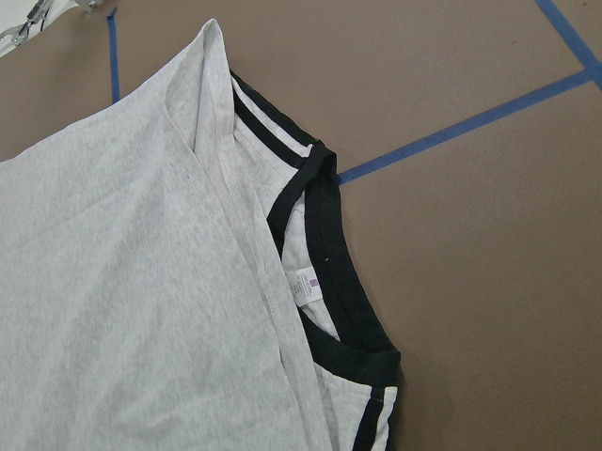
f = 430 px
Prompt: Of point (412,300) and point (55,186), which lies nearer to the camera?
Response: point (412,300)

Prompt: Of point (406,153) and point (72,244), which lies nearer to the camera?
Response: point (406,153)

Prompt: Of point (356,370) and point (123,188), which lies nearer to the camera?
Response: point (356,370)

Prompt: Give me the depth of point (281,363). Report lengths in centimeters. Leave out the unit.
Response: 30

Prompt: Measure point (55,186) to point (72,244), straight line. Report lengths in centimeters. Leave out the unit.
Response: 8

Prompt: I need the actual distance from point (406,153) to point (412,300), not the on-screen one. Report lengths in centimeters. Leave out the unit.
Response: 11

